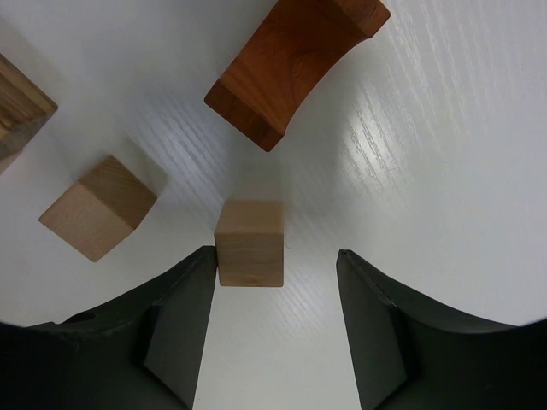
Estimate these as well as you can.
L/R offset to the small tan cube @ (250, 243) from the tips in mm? left by 10
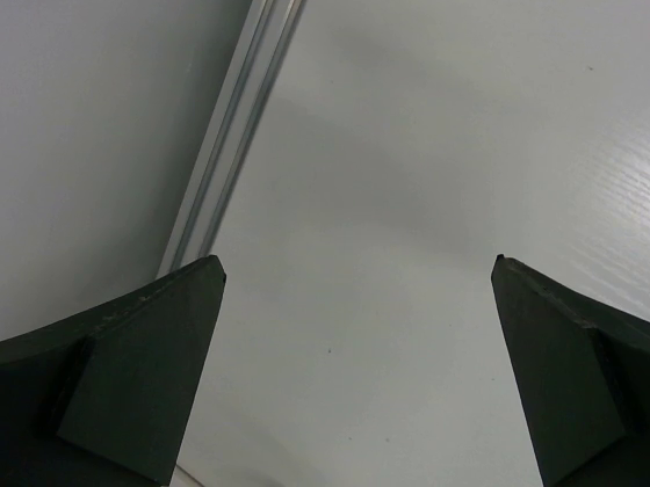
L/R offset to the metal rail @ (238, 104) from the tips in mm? left by 86
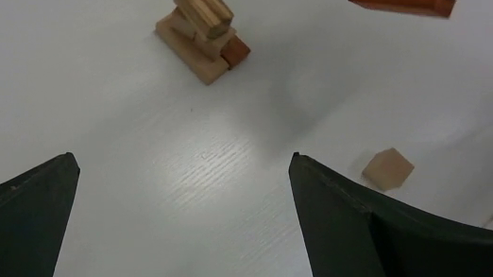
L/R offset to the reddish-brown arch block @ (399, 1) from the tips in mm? right by 138
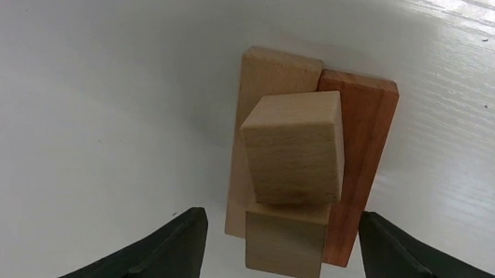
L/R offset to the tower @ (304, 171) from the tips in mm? right by 8
